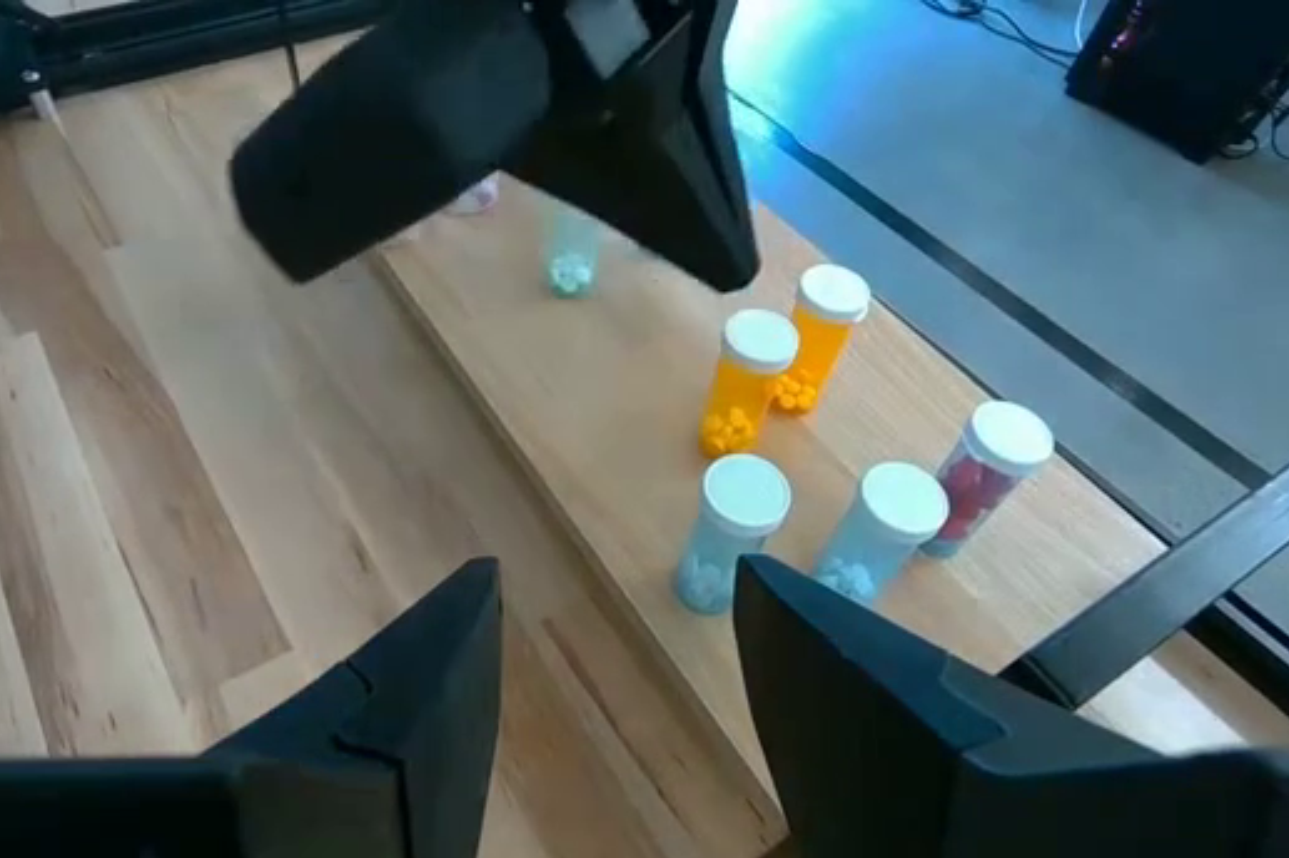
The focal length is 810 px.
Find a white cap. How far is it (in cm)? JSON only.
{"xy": [746, 490], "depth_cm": 24.2}
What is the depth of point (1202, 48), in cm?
206.3
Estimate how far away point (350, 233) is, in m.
0.143
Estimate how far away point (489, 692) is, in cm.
9.2
